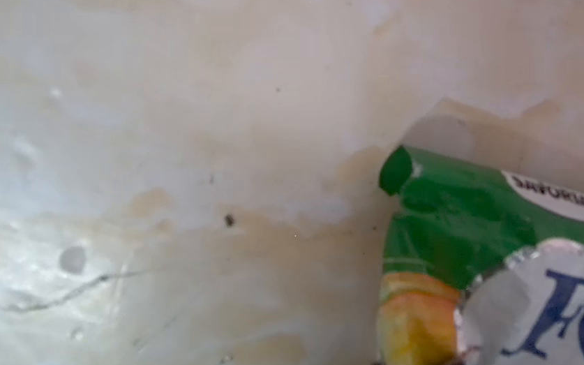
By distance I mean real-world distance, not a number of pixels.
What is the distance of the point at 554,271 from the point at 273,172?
0.180 feet

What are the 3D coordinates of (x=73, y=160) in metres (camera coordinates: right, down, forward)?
(-0.034, -0.004, 0.090)

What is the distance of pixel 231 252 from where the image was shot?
3.76 inches

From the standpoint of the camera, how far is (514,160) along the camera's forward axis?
0.094 m

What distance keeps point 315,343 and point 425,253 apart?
0.032m

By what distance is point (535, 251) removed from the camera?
0.260ft

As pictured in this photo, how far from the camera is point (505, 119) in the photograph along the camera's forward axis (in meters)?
0.092

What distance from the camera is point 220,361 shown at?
10.1 centimetres

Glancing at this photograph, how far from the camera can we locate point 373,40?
0.284ft

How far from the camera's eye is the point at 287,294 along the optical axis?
0.098 meters

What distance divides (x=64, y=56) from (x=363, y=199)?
0.055 meters

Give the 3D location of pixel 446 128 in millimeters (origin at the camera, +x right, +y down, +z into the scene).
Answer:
(32, -10, 92)

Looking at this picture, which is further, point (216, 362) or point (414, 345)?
point (216, 362)

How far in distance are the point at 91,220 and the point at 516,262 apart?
7.4 centimetres

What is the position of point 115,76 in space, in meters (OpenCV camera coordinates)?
(-0.028, -0.017, 0.087)

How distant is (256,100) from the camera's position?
3.49 inches

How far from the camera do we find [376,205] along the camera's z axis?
0.095 metres
